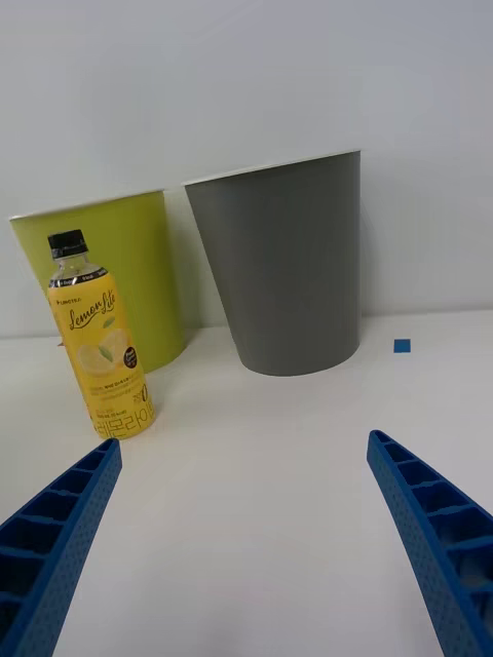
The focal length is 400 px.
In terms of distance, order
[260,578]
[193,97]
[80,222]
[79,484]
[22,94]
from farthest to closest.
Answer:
[22,94] > [193,97] > [80,222] > [260,578] > [79,484]

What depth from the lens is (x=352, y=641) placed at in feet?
0.663

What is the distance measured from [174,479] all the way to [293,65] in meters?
0.492

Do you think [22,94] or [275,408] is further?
[22,94]

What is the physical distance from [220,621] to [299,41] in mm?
576

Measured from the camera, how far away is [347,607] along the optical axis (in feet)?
0.714

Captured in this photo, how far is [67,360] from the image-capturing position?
65.3 centimetres

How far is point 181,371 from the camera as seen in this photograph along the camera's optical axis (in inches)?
21.17

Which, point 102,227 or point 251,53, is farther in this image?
point 251,53

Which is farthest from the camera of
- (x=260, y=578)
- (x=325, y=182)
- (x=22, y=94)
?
(x=22, y=94)

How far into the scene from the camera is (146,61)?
1.740 feet

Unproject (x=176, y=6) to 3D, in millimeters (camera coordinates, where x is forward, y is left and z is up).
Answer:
(497, 86, 403)

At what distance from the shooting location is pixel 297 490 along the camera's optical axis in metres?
0.305

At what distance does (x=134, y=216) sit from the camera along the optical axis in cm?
48.1

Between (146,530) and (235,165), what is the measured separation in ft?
1.518

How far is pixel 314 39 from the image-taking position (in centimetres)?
47.4

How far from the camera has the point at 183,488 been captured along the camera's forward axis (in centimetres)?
32.8

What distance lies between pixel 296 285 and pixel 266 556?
10.24 inches

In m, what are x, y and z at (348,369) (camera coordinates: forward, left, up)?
(0.463, -0.119, -0.046)

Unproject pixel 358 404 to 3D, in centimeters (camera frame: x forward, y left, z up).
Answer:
(39.4, -11.1, -7.4)

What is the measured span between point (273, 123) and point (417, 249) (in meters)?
0.256

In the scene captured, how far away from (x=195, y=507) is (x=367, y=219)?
0.426 meters

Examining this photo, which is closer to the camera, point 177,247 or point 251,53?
point 251,53
